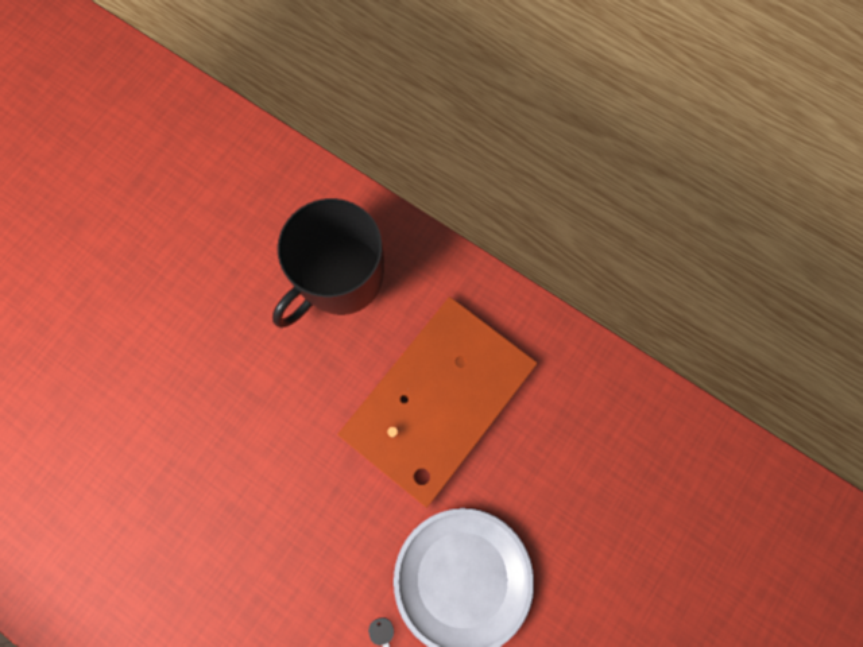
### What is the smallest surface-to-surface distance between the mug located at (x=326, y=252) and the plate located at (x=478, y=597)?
217 mm

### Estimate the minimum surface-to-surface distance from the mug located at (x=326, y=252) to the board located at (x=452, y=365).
60 mm

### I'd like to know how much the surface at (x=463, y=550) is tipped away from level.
0 degrees

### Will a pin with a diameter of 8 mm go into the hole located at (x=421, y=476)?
yes

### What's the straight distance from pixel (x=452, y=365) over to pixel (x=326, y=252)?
181 mm

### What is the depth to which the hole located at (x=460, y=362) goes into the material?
3 mm

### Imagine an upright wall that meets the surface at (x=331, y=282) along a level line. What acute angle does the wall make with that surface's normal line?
0 degrees

